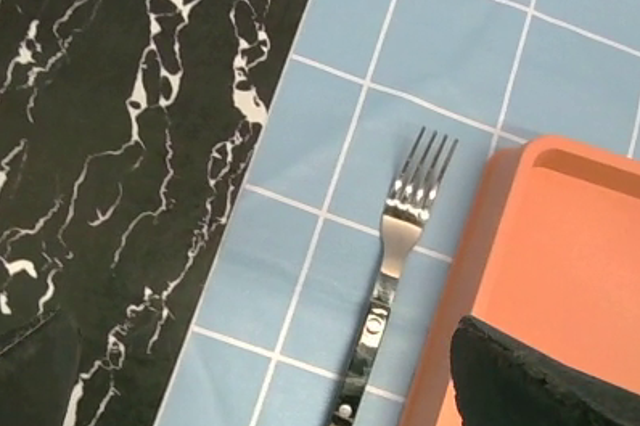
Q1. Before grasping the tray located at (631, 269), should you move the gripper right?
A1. Yes

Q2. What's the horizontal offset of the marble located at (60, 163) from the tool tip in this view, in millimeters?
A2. 111 mm left

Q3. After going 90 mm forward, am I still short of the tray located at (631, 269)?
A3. Yes

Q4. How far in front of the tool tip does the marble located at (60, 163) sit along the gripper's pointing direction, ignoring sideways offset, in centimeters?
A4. 17.0 cm

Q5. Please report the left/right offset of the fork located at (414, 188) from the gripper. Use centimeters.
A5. 8.2 cm right

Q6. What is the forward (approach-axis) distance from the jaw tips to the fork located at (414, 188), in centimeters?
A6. 17.1 cm

